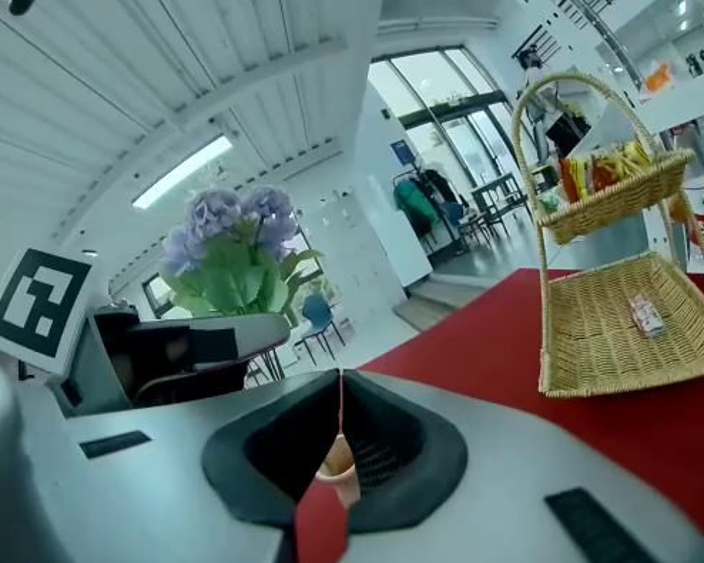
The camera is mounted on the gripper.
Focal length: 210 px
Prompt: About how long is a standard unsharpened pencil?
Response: A standard unsharpened pencil is about 19 centimetres long.

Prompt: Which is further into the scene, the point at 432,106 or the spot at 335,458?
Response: the point at 432,106

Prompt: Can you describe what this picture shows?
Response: A gripper is seen up close over a red surface, with a two-tier wicker basket holding packaged items on the right, purple flowers on the left, and a bright room with windows and chairs behind.

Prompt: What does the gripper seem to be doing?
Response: Possibly handling or reaching for a small cup

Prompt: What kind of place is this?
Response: It is a bright indoor space with a white ceiling, large windows, and some tables and chairs.

